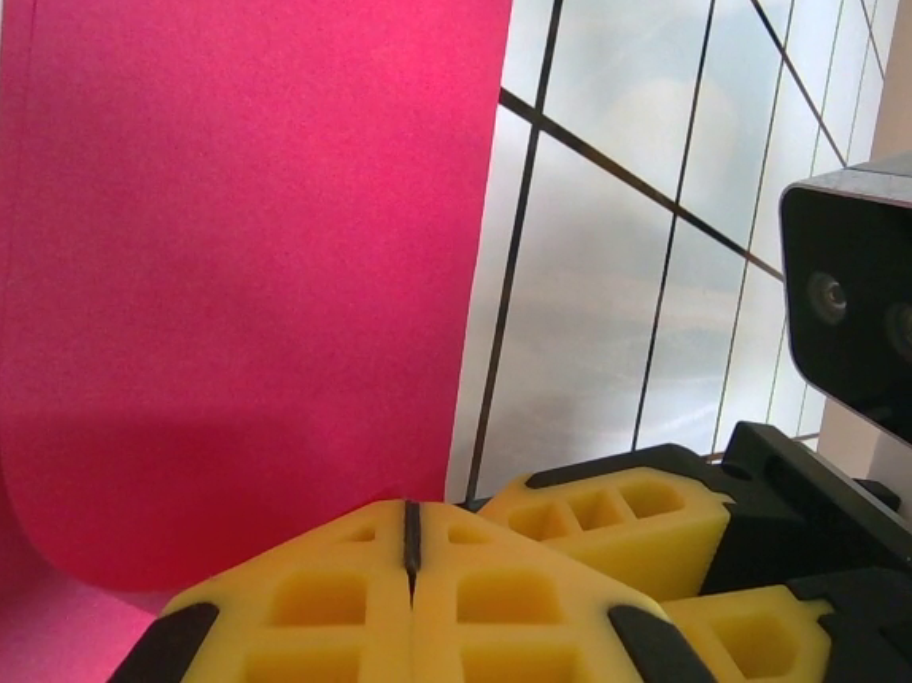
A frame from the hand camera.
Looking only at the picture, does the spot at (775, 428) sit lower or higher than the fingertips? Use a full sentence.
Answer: The spot at (775, 428) is higher in the picture.
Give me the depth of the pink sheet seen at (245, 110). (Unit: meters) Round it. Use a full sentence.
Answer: The estimated depth of the pink sheet seen at (245, 110) from the camera is 0.10 m.
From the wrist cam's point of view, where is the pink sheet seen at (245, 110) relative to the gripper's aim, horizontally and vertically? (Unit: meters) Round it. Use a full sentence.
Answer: Lining up the fingers on the pink sheet seen at (245, 110) means moving them 0.03 m to the left and 0.06 m up.
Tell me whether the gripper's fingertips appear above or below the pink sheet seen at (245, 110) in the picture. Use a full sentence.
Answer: In the picture, the gripper's fingertips are below the pink sheet seen at (245, 110).
